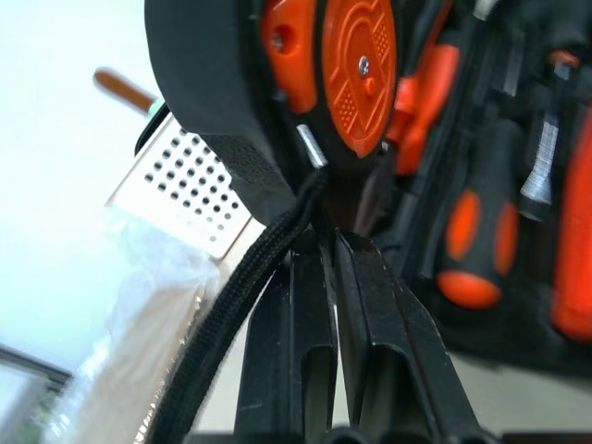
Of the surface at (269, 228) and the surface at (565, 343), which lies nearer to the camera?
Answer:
surface at (269, 228)
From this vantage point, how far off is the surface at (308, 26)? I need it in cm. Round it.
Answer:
7
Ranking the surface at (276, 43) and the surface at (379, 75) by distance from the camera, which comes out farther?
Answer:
surface at (379, 75)
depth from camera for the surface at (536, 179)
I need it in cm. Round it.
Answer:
14
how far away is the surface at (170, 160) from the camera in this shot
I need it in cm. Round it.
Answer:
35
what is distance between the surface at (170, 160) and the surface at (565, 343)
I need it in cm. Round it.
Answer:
33
